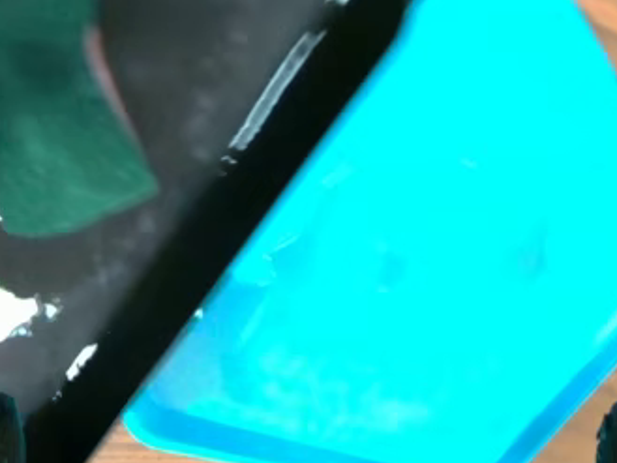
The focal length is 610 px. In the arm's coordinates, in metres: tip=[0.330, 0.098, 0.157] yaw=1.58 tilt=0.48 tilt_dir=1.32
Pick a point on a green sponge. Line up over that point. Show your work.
Green sponge: pixel (0, 10)
Where the gripper would land: (115, 103)
Gap right in the picture ≈ -0.028 m
Gap up in the picture ≈ 0.034 m
Picture right, in the arm's axes = (cos(yaw), sin(yaw)) = (cos(1.58), sin(1.58)) = (-0.009, 1.000)
Picture up, in the arm's axes = (-sin(yaw), cos(yaw)) = (-1.000, -0.009)
Move = gap right × picture right + gap up × picture up = -0.028 × (-0.009, 1.000) + 0.034 × (-1.000, -0.009) = (-0.034, -0.028) m
Target = tip + move = (0.330, 0.098) + (-0.034, -0.028) = (0.296, 0.070) m
Distance to move = √((-0.034)² + (-0.028)²) = 0.044 m
Lined up before moving (within 0.02 m)? 0.044 ≥ 0.02, so no
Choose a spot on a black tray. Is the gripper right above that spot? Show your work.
Black tray: pixel (252, 21)
Where the gripper would land: (115, 103)
Gap right in the picture ≈ 0.059 m
Gap up in the picture ≈ 0.013 m
Picture right, in the arm's axes = (cos(yaw), sin(yaw)) = (cos(1.58), sin(1.58)) = (-0.009, 1.000)
Picture up, in the arm's axes = (-sin(yaw), cos(yaw)) = (-1.000, -0.009)
Move = gap right × picture right + gap up × picture up = 0.059 × (-0.009, 1.000) + 0.013 × (-1.000, -0.009) = (-0.014, 0.059) m
Target = tip + move = (0.330, 0.098) + (-0.014, 0.059) = (0.316, 0.157) m
Distance to move = √((-0.014)² + 0.059²) = 0.061 m
Lined up (within 0.02 m)? 0.061 ≥ 0.02, so no
